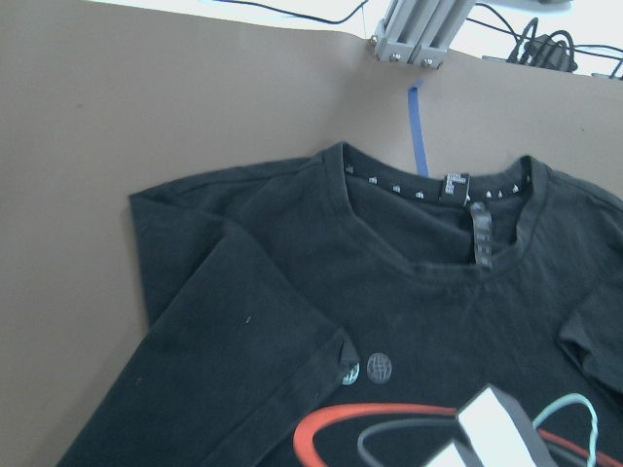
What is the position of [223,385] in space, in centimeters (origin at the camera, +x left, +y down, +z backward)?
(5.5, 9.2, -27.9)

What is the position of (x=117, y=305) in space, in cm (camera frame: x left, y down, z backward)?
(12.5, 4.5, -29.1)

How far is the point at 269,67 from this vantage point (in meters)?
0.403

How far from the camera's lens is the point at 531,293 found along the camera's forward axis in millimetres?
355

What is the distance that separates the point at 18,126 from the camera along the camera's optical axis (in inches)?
12.90

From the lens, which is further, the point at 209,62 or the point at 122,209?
the point at 209,62

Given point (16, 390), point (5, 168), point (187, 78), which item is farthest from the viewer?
point (187, 78)

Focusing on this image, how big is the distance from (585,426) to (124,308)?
327 mm

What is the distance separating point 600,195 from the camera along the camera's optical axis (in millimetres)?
407

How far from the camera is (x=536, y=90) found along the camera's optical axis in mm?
466

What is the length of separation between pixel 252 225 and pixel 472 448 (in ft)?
0.690

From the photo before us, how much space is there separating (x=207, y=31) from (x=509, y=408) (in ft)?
1.282

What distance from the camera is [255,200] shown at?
335 millimetres

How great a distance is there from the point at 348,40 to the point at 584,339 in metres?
0.331

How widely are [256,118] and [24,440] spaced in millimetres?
272

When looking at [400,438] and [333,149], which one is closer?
[400,438]

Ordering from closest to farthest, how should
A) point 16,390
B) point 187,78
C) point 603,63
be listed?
point 16,390 < point 187,78 < point 603,63

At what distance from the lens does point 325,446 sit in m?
0.275

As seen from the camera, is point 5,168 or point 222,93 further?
point 222,93

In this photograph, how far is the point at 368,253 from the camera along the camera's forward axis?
342 millimetres

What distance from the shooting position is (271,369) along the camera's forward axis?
0.290 metres

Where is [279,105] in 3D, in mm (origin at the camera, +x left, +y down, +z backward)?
(27, -112, -388)

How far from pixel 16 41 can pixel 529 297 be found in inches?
17.83
